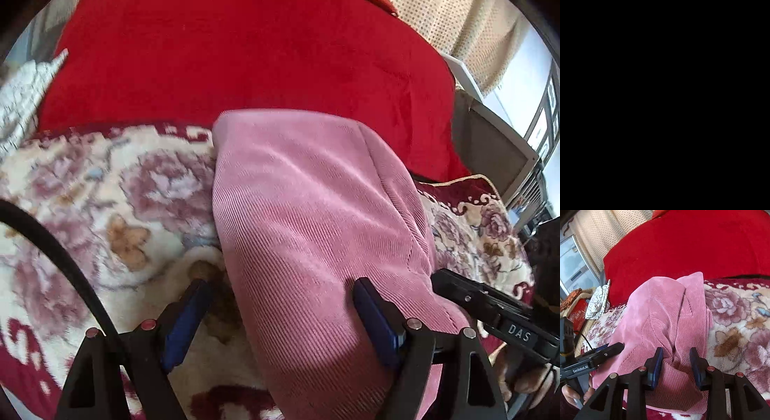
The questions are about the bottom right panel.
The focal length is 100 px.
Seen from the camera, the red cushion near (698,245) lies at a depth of 13.8 inches.
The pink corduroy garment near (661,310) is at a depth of 6.0 inches.
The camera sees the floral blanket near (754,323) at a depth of 5.4 inches.
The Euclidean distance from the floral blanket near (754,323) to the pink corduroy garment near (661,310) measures 7.3 inches.
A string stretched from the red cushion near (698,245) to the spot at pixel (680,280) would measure 11.6 inches.
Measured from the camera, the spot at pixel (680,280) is 8.3 inches away.
